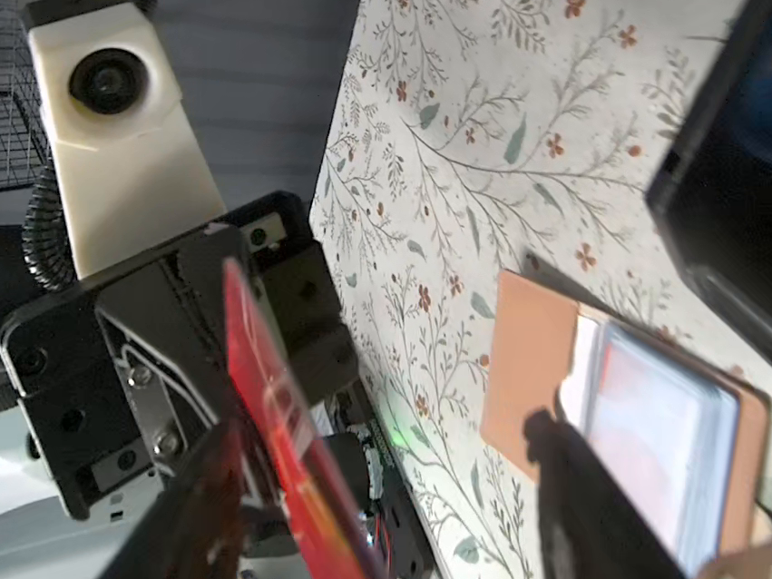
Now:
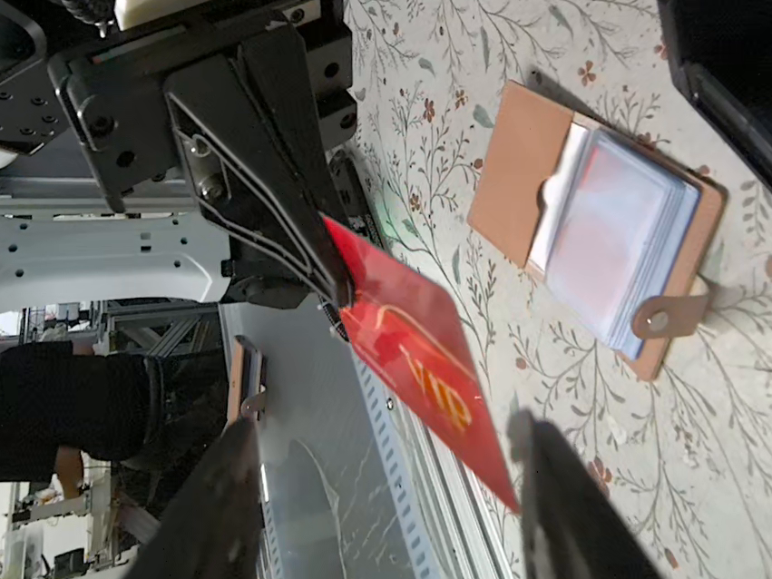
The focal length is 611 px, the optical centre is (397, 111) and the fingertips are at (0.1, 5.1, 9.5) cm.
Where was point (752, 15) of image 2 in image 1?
[754, 204]
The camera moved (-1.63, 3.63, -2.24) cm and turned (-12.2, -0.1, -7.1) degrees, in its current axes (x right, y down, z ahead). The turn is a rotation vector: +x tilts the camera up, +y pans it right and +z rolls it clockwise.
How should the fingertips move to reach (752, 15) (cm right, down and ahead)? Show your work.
In image 1: (754, 204)
Lens distortion: small, but non-square pixels can throw off triangulation
Estimated depth ≈ 25.1 cm
Right of the camera ≈ 14.6 cm
Down from the camera ≈ -3.6 cm
From the fingertips = (right, down, depth) - fingertips = (14.6, -3.6, 25.1) - (0.1, 5.1, 9.5) = (14.5, -8.7, 15.6) cm
If I closed now, would that point be between the fingertips? no
